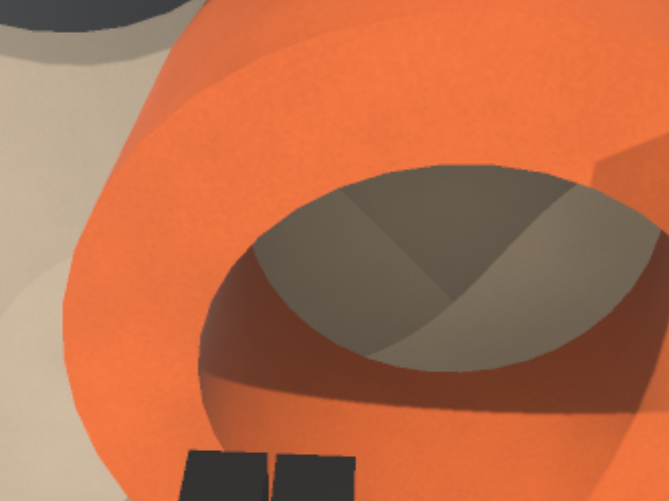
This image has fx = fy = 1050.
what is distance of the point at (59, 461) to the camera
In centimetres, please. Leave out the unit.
23.6
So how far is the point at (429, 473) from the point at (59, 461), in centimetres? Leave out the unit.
9.2
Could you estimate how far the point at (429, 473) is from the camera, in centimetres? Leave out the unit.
19.0
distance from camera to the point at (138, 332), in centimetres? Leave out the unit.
15.0
